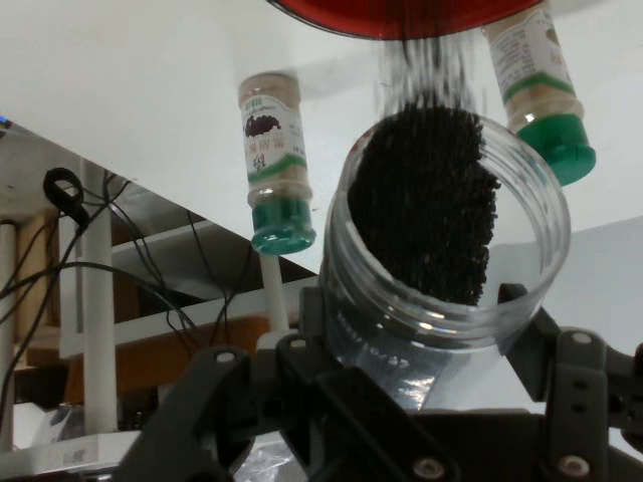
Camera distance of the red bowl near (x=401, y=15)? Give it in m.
0.246
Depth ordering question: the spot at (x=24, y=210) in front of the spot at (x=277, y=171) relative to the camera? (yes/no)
no
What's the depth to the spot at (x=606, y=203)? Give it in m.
0.679
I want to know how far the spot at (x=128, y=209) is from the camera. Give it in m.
1.538
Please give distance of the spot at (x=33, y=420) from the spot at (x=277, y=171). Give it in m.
1.894
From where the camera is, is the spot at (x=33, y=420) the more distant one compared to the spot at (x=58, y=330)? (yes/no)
yes
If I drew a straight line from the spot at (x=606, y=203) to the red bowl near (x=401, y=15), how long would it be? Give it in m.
0.519
